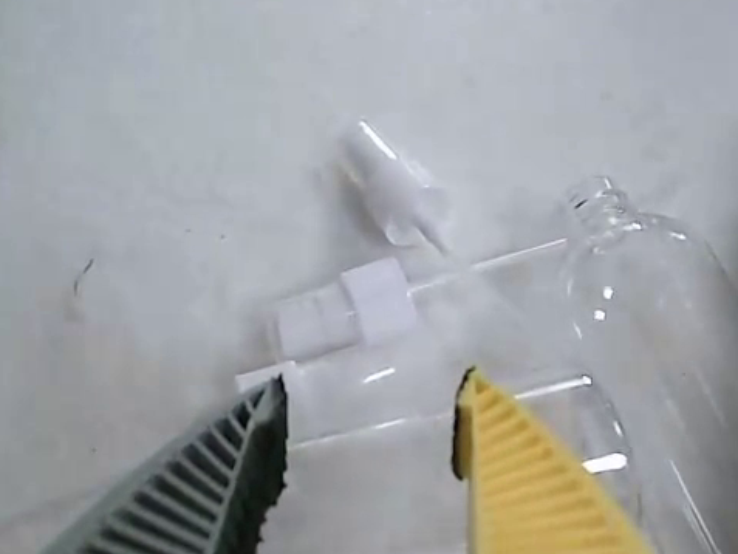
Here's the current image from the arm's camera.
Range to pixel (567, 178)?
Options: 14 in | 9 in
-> 9 in
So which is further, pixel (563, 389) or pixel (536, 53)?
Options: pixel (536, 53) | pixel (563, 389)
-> pixel (536, 53)
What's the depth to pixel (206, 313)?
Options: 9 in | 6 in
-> 9 in
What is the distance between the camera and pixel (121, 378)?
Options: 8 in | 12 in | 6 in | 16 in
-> 8 in
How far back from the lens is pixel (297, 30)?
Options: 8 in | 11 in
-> 11 in
